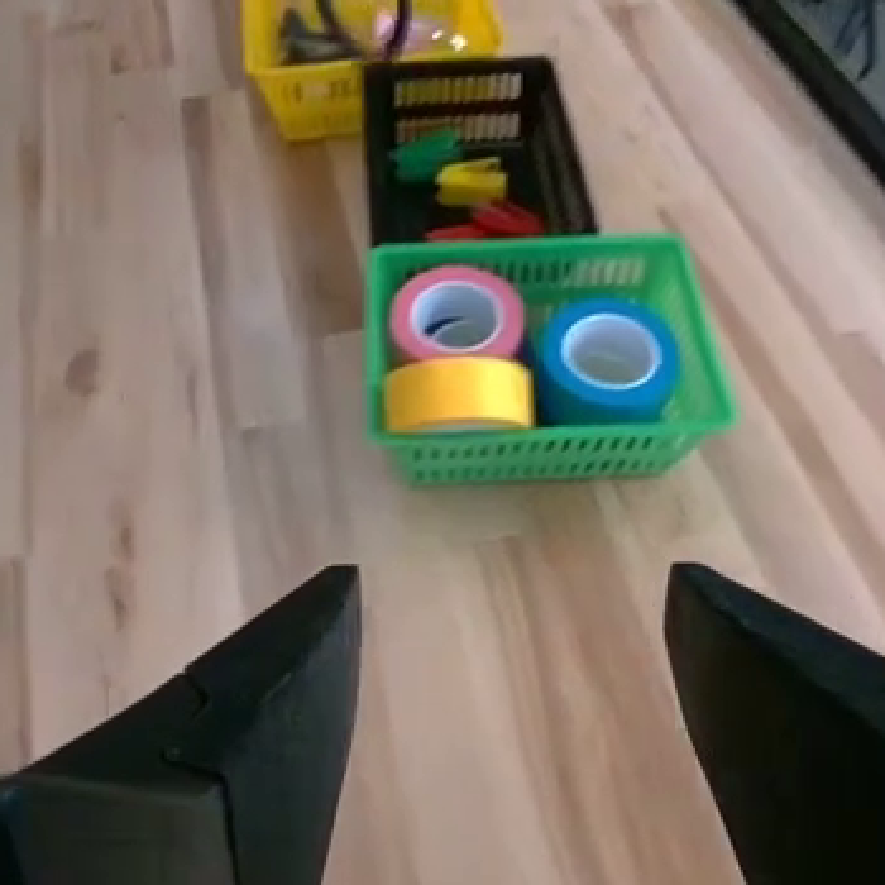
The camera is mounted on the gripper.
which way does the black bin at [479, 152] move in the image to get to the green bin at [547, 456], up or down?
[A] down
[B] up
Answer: A
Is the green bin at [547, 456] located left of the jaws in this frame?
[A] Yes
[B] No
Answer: B
